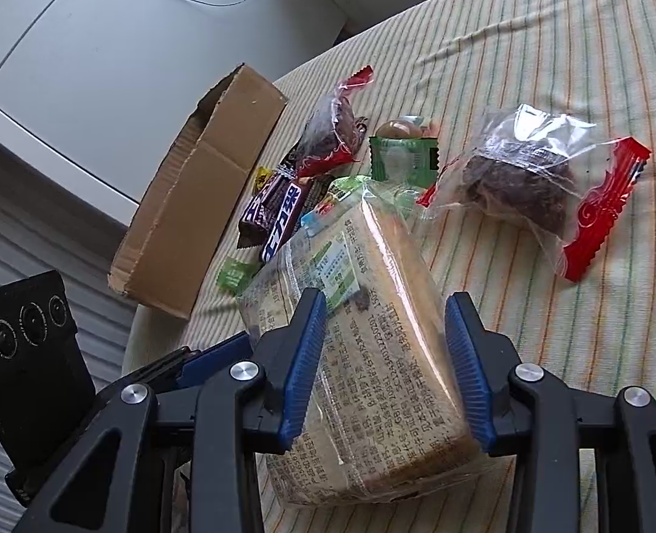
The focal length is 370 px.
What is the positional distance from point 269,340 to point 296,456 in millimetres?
50

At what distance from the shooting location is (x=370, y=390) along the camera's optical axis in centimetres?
10.9

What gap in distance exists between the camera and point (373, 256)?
0.13 metres

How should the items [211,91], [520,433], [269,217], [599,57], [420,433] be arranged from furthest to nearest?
[211,91], [269,217], [599,57], [420,433], [520,433]

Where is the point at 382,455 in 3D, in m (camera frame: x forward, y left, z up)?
(0.098, -0.014, -0.055)

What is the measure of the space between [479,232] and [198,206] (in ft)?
0.82

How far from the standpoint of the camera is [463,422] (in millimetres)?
88

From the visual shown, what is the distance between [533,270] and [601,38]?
126mm

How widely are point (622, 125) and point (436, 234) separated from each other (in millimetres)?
95

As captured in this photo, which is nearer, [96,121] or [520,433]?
[520,433]

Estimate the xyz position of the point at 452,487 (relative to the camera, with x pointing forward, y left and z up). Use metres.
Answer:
(0.110, -0.040, -0.080)

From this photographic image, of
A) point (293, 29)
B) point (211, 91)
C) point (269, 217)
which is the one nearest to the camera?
point (269, 217)

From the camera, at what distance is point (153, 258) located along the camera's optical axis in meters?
0.29

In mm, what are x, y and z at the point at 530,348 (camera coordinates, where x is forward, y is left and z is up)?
(109, -65, -30)

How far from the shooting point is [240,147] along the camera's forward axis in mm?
337

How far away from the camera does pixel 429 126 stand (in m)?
0.18

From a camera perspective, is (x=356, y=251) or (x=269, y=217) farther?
(x=269, y=217)

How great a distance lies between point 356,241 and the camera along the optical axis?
0.14 metres

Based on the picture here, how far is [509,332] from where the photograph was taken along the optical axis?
0.12 metres

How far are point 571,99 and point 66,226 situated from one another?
720 millimetres

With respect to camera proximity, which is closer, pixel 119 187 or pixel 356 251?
pixel 356 251

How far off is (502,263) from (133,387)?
127 millimetres

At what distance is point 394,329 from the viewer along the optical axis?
112 millimetres
